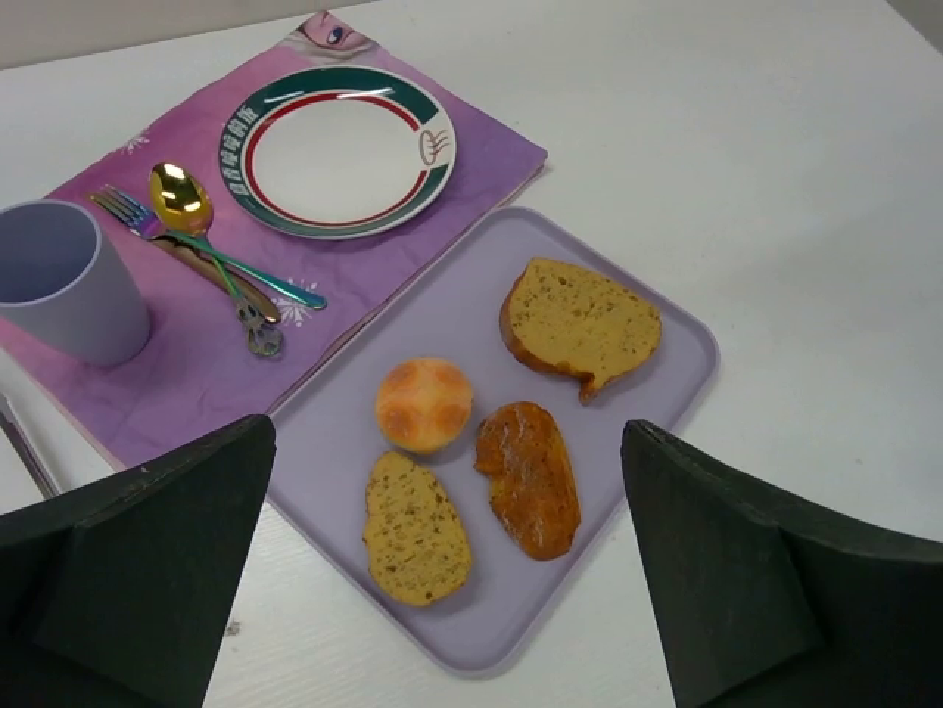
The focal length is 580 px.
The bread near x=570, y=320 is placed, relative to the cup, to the right in this shot.
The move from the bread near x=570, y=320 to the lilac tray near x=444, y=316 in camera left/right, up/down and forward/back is 94 millimetres to the left, 5 millimetres up and 19 millimetres forward.
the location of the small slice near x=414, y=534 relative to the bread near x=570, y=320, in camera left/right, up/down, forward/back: 109 millimetres to the left, 136 millimetres down and 74 millimetres back
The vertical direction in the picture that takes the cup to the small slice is down.
